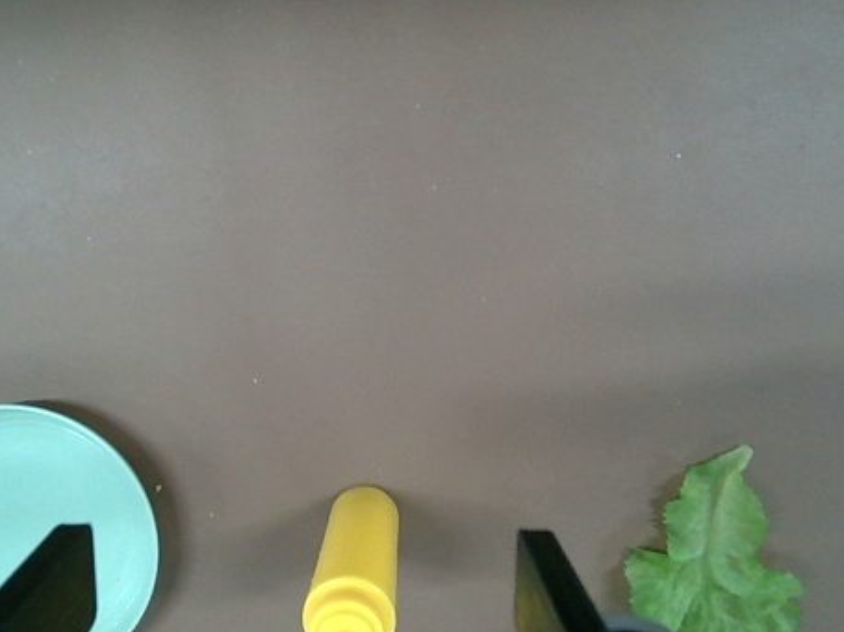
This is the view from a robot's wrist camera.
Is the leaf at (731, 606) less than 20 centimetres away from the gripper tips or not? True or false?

false

